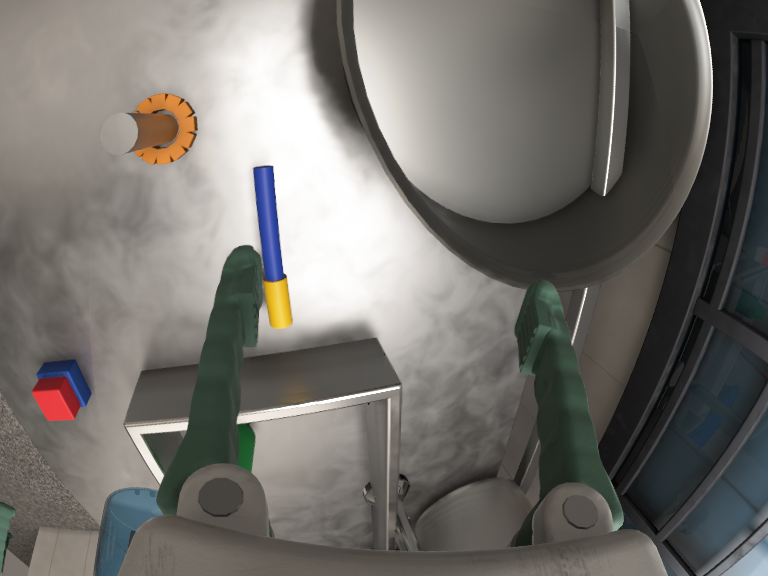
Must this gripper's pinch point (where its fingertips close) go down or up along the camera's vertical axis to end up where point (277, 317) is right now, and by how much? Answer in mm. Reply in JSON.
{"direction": "down", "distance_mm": 30}

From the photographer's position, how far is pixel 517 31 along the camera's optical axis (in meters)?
0.357

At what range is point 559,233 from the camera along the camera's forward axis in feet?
1.455

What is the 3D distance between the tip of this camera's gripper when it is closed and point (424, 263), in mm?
291

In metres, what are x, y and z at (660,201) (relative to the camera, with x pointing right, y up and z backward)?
(0.366, 0.115, -0.395)

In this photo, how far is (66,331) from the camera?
0.350 metres

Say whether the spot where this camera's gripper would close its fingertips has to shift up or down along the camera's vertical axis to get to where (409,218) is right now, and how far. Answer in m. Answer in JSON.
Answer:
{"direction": "up", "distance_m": 0.082}

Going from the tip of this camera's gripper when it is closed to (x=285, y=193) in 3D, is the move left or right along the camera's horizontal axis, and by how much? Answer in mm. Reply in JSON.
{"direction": "left", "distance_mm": 108}

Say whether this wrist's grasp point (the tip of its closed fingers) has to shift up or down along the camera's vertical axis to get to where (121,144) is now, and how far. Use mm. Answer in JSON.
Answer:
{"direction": "up", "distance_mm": 100}

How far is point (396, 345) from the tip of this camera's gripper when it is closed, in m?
0.336

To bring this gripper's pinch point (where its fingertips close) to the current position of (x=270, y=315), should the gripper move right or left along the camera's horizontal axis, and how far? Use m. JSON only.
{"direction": "left", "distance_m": 0.126}

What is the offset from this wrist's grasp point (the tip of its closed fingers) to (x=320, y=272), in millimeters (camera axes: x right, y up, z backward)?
(-78, 19, -250)

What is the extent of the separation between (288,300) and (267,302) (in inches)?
0.89

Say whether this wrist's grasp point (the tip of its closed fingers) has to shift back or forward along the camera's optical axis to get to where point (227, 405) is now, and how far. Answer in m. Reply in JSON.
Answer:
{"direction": "back", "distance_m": 0.088}

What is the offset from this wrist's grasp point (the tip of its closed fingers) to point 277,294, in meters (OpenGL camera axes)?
(-0.114, -0.005, -0.199)

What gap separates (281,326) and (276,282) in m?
0.052

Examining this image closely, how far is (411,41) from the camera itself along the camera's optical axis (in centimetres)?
33.6

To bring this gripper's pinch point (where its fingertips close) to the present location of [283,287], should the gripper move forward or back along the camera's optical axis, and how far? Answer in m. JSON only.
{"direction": "forward", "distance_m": 0.201}

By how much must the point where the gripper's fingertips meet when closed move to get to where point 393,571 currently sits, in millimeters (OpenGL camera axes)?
(-3, -41, 131)

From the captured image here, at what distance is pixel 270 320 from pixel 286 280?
5.0 centimetres
